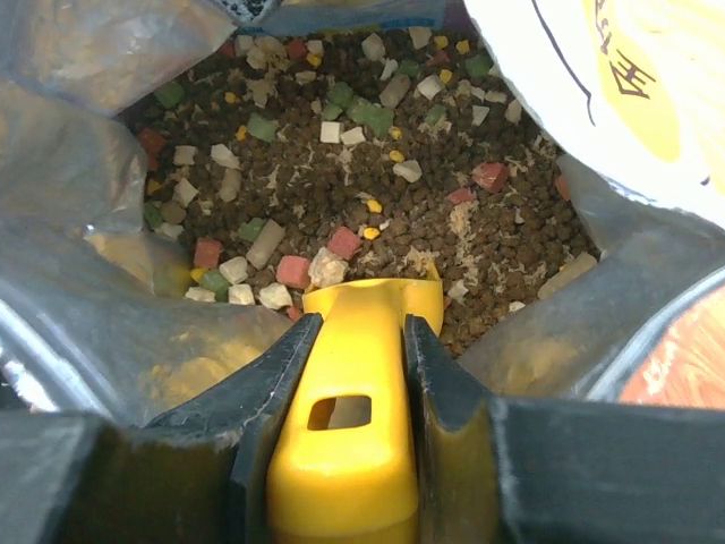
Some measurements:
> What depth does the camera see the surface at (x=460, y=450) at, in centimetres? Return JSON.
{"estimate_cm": 4.5}
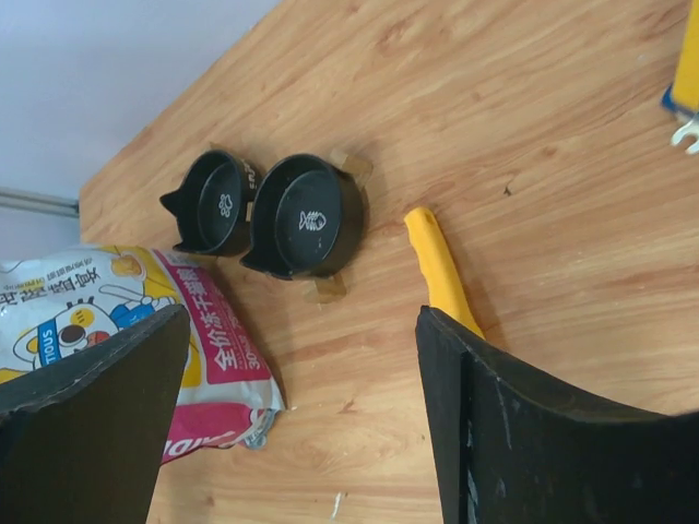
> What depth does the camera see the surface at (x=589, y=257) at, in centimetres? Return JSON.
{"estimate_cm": 35.3}
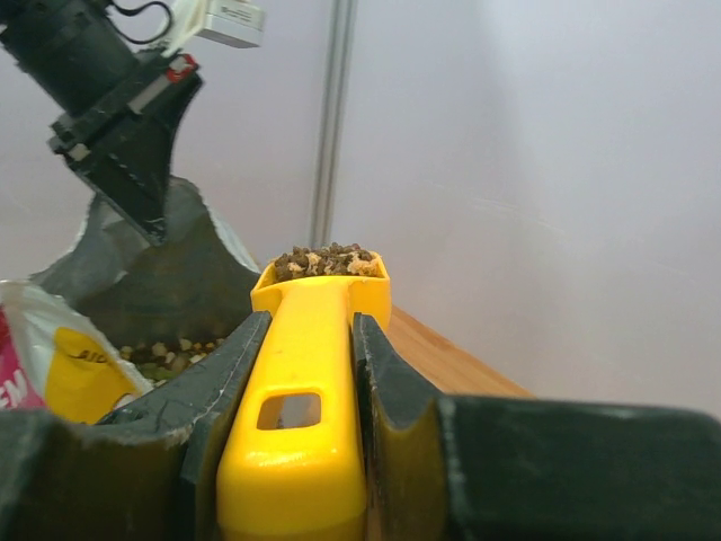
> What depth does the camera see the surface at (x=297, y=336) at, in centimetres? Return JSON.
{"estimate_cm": 11.5}
